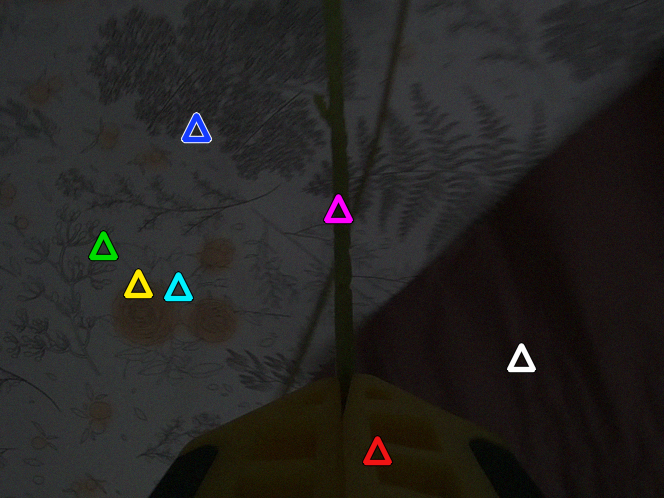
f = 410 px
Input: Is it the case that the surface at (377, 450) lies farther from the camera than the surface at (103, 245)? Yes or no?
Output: No
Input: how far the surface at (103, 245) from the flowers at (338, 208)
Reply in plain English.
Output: About 0.142 m apart.
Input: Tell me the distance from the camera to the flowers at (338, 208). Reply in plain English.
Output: Close to 0.238 m.
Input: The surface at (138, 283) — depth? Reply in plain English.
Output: I'd estimate 0.239 m.
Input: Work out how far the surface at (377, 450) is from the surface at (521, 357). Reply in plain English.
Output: Looks like 0.213 m.
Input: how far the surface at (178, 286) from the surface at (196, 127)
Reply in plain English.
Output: 0.095 m or so.
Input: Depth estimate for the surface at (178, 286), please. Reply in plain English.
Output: Depth: 0.239 m.
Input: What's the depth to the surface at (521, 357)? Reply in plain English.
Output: Approximately 0.242 m.
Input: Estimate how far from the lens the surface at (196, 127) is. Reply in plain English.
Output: I'd estimate 0.236 m.
